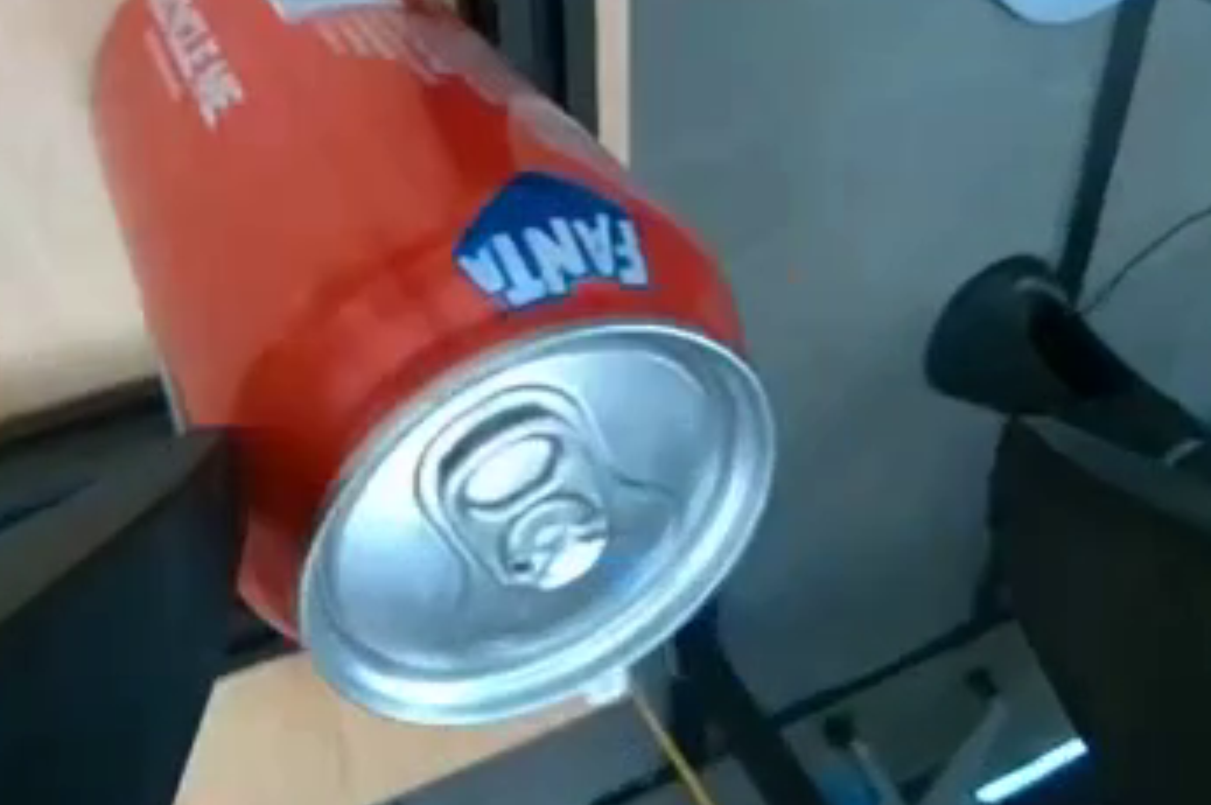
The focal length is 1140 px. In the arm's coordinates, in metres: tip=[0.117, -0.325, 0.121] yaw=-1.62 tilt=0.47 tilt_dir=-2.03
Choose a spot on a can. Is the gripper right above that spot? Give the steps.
Can: pixel (442, 313)
Where the gripper would land: (557, 424)
Offset right in the image ≈ -0.010 m
Offset up in the image ≈ 0.013 m
Image right, in the arm's axes = (cos(yaw), sin(yaw)) = (cos(-1.62), sin(-1.62)) = (-0.049, -0.999)
Image up, in the arm's axes = (-sin(yaw), cos(yaw)) = (0.999, -0.049)
Move = offset right · image right + offset up · image up = -0.010 · (-0.049, -0.999) + 0.013 · (0.999, -0.049) = (0.013, 0.009) m
New position = tip + move = (0.117, -0.325) + (0.013, 0.009) = (0.130, -0.316) m
Length of the move = √(0.013² + 0.009²) = 0.016 m
Lined up (within 0.02 m)? 0.016 < 0.02, so yes
